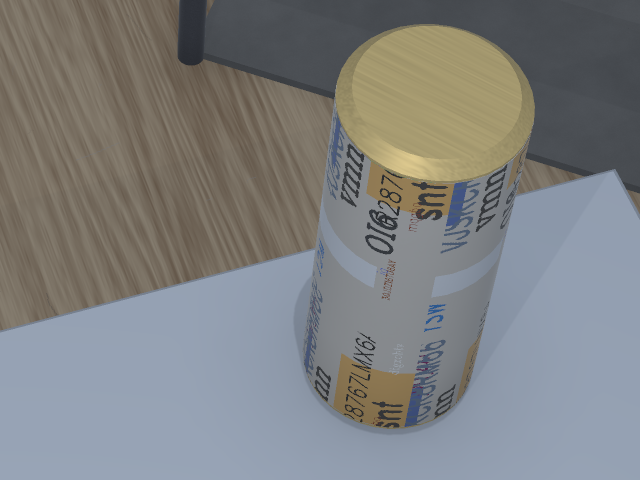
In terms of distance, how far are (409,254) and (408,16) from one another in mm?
1081

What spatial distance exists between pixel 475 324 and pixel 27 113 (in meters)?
0.992

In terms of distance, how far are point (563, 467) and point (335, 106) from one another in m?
0.155

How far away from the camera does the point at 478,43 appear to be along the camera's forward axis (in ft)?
2.009

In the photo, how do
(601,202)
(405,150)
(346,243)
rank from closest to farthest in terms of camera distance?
(405,150)
(346,243)
(601,202)

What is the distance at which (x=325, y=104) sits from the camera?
1641 millimetres

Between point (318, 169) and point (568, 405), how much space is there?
2.982 ft

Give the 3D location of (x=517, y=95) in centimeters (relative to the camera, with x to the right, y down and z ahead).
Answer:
(5.2, -3.8, 60.3)

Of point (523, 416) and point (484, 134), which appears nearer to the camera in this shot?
point (484, 134)

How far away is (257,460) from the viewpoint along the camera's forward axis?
0.687 meters

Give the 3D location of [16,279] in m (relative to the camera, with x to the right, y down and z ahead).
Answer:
(-0.203, 0.026, 1.535)

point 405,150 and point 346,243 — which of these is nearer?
point 405,150

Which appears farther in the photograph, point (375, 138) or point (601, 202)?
point (601, 202)

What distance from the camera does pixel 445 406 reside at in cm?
69.3

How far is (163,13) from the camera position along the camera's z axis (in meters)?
1.678

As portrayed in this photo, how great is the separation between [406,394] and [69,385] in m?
0.104

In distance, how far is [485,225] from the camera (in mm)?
615

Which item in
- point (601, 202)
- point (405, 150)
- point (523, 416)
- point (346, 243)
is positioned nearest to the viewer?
point (405, 150)

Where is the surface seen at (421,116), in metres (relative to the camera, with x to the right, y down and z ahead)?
(0.026, -0.032, 0.596)

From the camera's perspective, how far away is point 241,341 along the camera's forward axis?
71.1cm

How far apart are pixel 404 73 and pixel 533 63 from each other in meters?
1.075

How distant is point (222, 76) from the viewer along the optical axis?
1648 millimetres

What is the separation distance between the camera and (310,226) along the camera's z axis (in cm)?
157.8
